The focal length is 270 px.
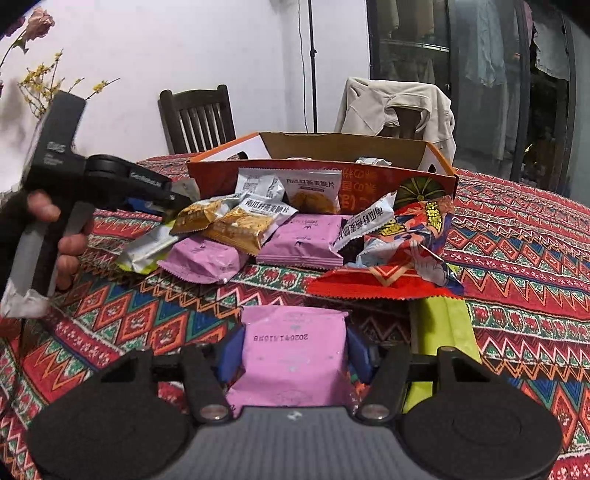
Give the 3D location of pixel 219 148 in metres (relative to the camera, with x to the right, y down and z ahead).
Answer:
(-0.116, -0.180, 0.378)

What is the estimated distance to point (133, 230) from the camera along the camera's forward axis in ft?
1.053

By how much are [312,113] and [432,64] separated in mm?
1057

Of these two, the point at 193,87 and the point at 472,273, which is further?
the point at 193,87

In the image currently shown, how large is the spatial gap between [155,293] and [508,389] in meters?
0.242

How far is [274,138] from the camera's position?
48.3cm

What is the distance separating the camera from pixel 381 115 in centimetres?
101.8

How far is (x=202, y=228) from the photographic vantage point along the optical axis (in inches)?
9.09

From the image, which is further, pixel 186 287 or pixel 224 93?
pixel 224 93

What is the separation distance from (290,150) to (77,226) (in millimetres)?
402

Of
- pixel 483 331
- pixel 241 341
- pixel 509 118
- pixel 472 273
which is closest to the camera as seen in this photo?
pixel 241 341

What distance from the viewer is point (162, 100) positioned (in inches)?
28.68

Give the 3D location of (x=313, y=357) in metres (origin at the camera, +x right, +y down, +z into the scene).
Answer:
(0.008, 0.038, 0.111)

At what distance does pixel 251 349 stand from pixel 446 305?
125mm

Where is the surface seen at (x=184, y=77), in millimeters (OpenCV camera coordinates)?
(-429, -727, 804)

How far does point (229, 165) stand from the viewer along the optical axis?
30.2 centimetres

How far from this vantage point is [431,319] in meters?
0.151

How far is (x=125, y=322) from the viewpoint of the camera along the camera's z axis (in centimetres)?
18.6

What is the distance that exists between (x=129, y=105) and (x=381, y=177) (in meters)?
0.827

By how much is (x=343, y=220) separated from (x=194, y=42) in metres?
1.105

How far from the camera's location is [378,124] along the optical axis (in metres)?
1.040

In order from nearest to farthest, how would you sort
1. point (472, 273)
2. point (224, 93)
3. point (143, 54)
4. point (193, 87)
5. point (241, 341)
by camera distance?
point (241, 341)
point (472, 273)
point (143, 54)
point (193, 87)
point (224, 93)

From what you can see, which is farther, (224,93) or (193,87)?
(224,93)
